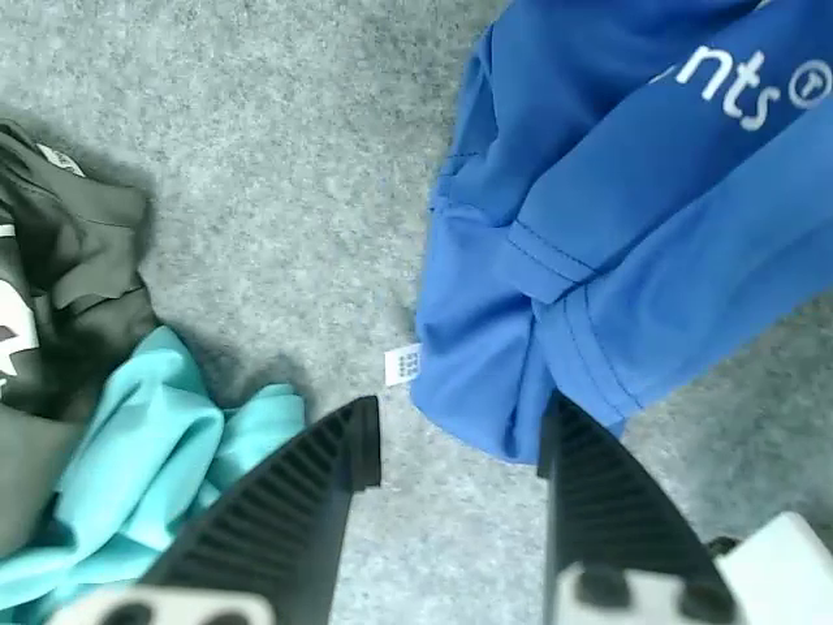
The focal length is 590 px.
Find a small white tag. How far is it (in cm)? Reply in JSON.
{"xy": [400, 361], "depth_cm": 24.8}
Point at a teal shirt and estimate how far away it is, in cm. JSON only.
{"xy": [160, 452], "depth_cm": 23.5}
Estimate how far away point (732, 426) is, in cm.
22.5
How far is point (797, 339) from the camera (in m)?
0.21
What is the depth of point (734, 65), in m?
0.17
